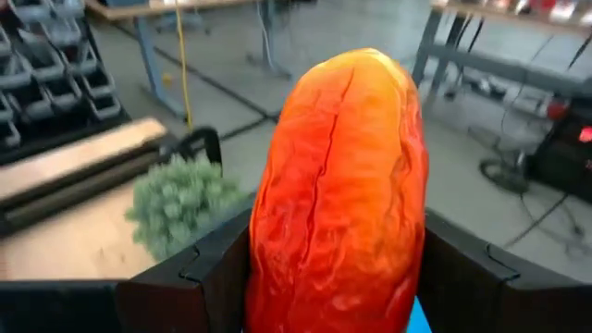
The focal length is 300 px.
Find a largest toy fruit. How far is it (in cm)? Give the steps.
Position in the image: (338, 189)
Edges: (259, 187), (423, 196)
Apparent size = sqrt((423 - 259)**2 + (196 - 187)**2) = 164 px
Physical size ~ 4.6 cm
Depth = focal length * physical size / apparent size = 300 * 4.6 / 164 = 8.4 cm
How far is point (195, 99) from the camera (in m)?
2.511
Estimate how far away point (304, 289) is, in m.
0.072
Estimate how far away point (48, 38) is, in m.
1.595
